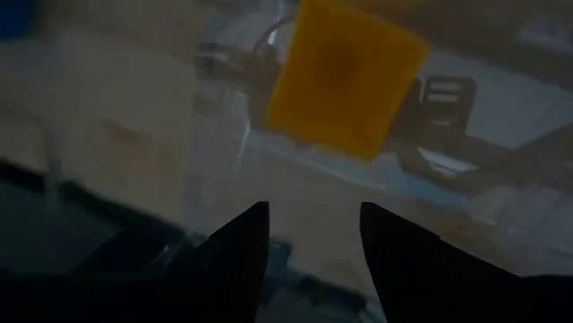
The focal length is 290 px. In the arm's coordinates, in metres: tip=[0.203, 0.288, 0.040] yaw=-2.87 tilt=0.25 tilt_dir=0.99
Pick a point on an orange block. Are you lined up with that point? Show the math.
Orange block: at (356, 57)
Spot straight below the gripper: (327, 155)
Offset right in the image ≈ 0.008 m
Offset up in the image ≈ 0.056 m
Image right, in the arm's axes = (cos(yaw), sin(yaw)) = (cos(-2.87), sin(-2.87)) = (-0.963, -0.268)
Image up, in the arm's axes = (-sin(yaw), cos(yaw)) = (0.268, -0.963)
Move = offset right × image right + offset up × image up = 0.008 × (-0.963, -0.268) + 0.056 × (0.268, -0.963) = (0.007, -0.056) m
New position = tip + move = (0.203, 0.288) + (0.007, -0.056) = (0.210, 0.232) m
Length of the move = √(0.007² + (-0.056)²) = 0.056 m
Lined up (within 0.02 m)? 0.056 ≥ 0.02, so no
